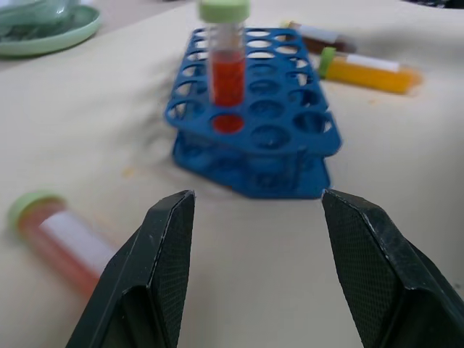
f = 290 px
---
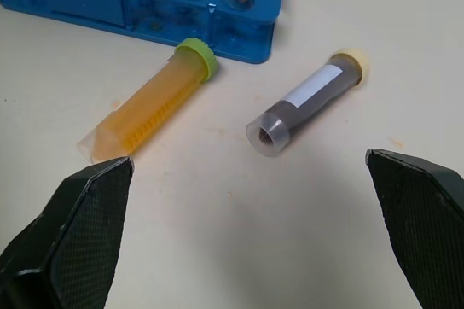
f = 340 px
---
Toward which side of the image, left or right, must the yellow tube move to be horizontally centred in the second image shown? right
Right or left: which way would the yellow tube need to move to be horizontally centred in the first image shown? left
